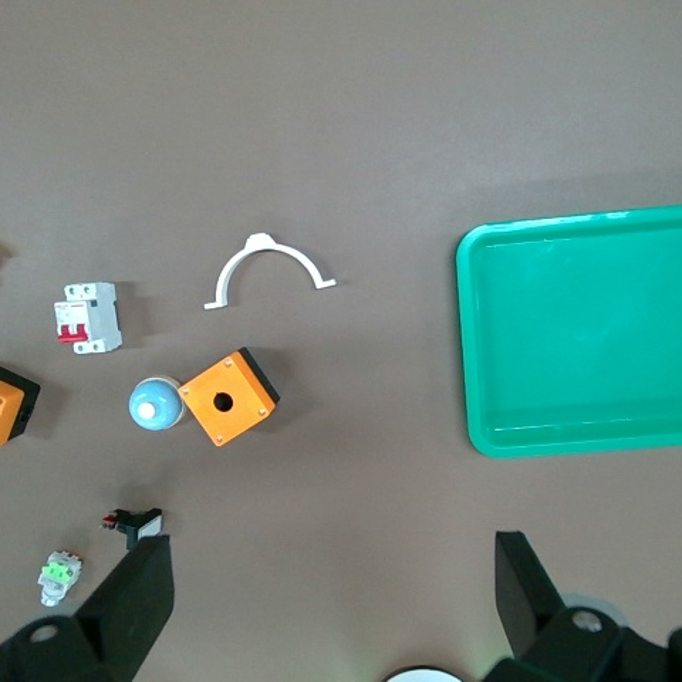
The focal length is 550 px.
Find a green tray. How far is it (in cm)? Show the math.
Location: (617, 327)
Edges: (611, 212), (630, 448)
Size in the image = sqrt((630 - 611)^2 + (448 - 212)^2) = 237 px
Actual size: about 26.2 cm
Depth = focal length * actual size / size in the image = 550 * 26.2 / 237 = 60.8 cm
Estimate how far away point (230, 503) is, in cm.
68.3
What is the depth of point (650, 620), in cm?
67.9
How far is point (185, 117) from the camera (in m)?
0.609
